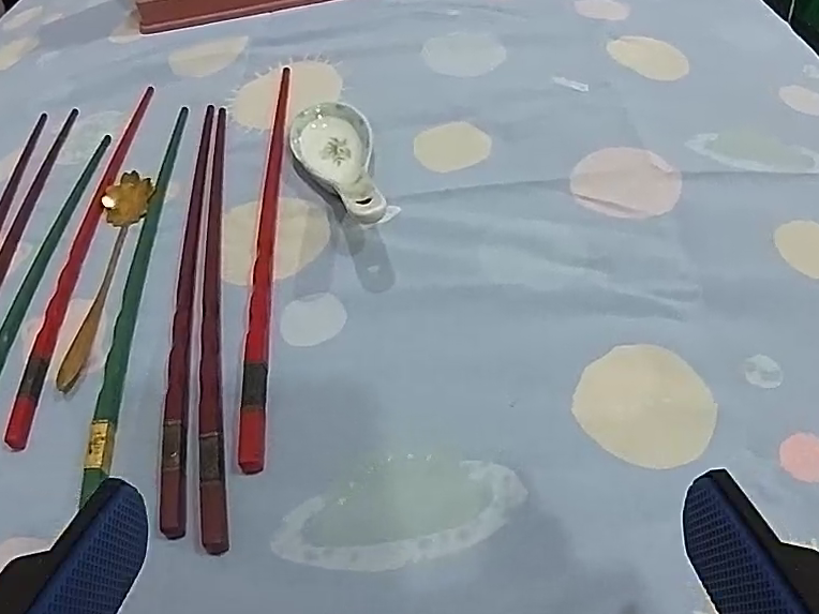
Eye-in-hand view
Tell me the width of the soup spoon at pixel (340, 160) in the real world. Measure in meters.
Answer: 0.032 m.
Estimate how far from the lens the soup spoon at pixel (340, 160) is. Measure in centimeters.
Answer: 29.5 cm.
